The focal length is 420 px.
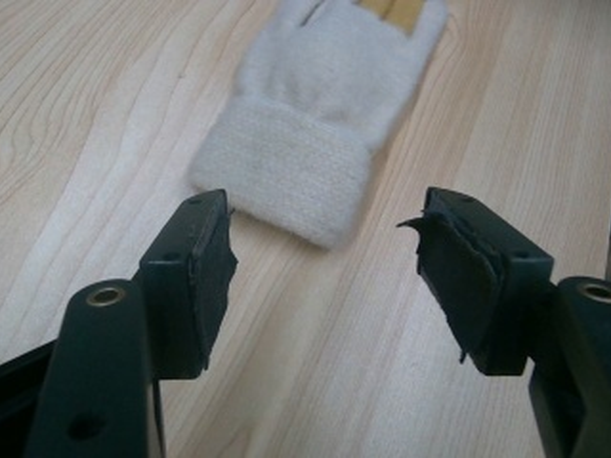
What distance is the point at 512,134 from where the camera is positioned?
0.754ft

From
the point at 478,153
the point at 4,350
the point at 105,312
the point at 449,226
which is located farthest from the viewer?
the point at 478,153

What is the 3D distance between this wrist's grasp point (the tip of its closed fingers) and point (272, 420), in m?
0.081

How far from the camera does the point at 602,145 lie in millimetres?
235

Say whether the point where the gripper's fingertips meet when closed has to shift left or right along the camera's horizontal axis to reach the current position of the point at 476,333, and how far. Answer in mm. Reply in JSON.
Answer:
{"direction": "right", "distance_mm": 27}

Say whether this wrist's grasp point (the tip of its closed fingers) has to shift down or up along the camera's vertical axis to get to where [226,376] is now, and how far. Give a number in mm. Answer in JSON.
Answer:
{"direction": "down", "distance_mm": 50}

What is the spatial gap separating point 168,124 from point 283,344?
0.394 ft

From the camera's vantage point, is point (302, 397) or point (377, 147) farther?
point (377, 147)

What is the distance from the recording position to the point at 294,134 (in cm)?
18.7

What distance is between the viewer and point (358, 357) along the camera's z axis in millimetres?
170

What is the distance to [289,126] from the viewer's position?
18.8 cm

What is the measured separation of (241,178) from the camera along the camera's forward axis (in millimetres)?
179

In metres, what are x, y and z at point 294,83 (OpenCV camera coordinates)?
(-0.005, -0.069, 0.196)

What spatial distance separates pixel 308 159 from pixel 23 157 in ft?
0.429

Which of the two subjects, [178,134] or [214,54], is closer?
[178,134]

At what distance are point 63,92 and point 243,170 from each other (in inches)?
4.18

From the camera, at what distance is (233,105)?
19.6cm

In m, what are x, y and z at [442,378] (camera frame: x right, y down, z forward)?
(0.056, 0.062, 0.171)

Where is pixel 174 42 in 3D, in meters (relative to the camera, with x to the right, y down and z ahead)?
(-0.072, -0.103, 0.226)

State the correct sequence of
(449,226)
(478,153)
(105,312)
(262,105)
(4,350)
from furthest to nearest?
(478,153) → (262,105) → (4,350) → (449,226) → (105,312)

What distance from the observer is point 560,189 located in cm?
21.9

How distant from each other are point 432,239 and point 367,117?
119 mm

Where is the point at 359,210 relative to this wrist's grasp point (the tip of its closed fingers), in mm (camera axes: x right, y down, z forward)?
(18, -16, 84)

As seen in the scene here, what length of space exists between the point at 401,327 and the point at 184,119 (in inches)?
5.65

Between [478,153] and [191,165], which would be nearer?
[191,165]

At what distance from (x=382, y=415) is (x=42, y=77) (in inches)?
8.91

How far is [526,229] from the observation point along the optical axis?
20.6cm
